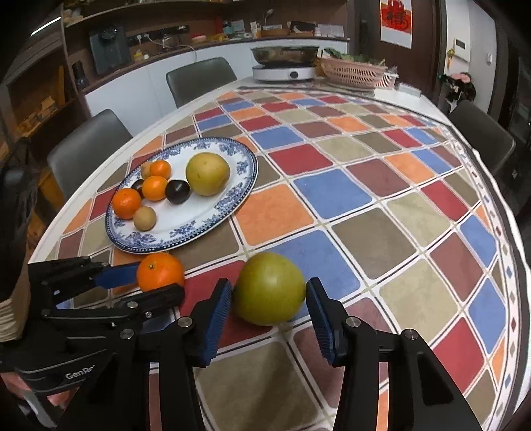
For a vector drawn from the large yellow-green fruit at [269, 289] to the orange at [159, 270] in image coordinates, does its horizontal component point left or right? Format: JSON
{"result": "left"}
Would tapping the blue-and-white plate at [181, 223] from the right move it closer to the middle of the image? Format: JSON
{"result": "no"}
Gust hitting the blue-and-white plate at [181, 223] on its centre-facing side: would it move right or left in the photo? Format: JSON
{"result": "left"}
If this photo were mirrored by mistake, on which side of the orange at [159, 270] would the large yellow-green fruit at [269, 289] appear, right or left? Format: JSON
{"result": "left"}
